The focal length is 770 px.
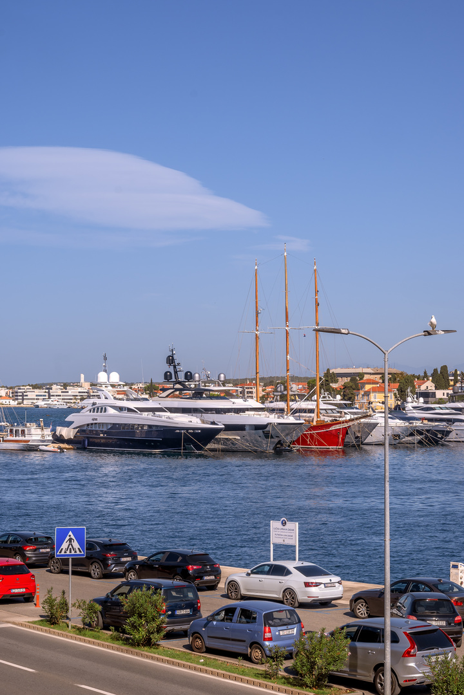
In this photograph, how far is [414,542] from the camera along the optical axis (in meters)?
42.6

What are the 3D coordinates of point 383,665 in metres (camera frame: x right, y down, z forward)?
(2.90, 6.07, 14.65)

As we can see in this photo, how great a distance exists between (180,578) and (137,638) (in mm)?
8354

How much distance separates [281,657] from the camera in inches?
604

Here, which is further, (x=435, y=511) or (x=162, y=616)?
(x=435, y=511)

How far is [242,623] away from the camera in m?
16.8

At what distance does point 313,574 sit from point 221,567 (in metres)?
9.07

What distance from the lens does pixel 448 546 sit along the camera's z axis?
1638 inches

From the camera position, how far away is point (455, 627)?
60.3ft

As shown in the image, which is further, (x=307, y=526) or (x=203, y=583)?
(x=307, y=526)

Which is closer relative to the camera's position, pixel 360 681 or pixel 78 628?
pixel 360 681

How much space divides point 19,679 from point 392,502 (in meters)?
46.9

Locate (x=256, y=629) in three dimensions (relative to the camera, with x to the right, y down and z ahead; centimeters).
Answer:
(54, 609, 1655)

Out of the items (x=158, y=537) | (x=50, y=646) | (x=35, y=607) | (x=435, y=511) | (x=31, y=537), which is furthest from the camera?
(x=435, y=511)

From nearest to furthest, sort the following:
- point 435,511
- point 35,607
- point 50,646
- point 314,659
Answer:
point 314,659 < point 50,646 < point 35,607 < point 435,511

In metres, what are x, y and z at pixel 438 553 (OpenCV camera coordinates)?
(10.65, 10.65, 39.56)

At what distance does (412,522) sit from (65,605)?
110ft

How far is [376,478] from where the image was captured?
74875mm

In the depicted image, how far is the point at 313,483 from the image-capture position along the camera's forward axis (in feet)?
230

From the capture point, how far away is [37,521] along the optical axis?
169 ft

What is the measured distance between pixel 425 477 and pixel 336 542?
35574 mm

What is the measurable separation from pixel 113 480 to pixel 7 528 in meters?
26.6

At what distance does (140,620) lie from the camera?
17.7 metres
